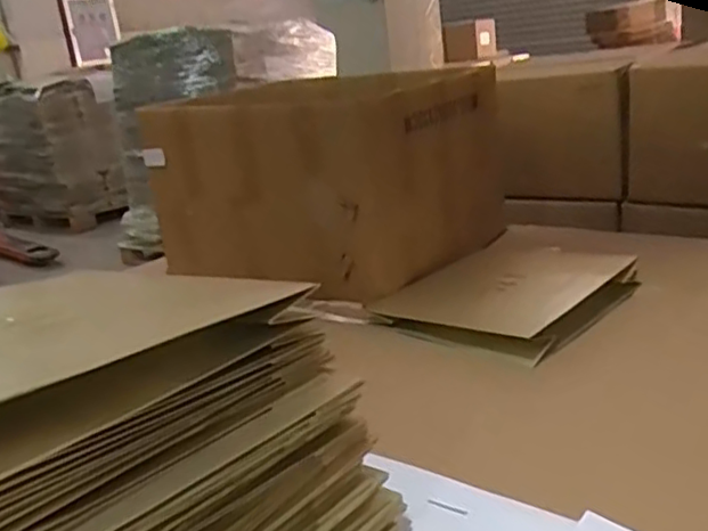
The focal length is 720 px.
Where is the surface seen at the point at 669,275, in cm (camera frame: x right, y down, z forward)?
(49.2, 1.5, 111.3)

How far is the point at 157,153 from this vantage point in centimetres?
136.1

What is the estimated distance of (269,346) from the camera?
0.527 m

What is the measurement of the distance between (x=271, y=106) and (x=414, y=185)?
0.260 m

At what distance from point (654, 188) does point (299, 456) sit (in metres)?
1.156

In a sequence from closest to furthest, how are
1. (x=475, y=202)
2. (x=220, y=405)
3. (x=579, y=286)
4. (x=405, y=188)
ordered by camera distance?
(x=220, y=405) → (x=579, y=286) → (x=405, y=188) → (x=475, y=202)

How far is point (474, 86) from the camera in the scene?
1295 millimetres

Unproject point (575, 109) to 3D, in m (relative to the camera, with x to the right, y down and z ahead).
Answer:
(0.503, -0.354, 1.628)

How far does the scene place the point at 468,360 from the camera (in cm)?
85.8

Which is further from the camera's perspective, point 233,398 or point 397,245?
point 397,245

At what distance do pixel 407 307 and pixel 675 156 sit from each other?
2.325 feet

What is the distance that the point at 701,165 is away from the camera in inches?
53.82

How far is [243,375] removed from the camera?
1.673ft

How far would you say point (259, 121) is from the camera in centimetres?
117.5

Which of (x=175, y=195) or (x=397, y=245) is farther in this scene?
(x=175, y=195)

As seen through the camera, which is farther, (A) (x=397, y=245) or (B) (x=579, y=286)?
(A) (x=397, y=245)

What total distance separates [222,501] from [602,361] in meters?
0.554

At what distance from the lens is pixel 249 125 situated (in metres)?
1.194

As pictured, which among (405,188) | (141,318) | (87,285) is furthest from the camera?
(405,188)

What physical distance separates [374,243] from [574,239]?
422mm

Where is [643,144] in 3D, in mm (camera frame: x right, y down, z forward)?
(584, -245, 1440)

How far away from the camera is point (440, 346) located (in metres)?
0.881

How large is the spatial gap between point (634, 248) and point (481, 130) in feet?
1.148
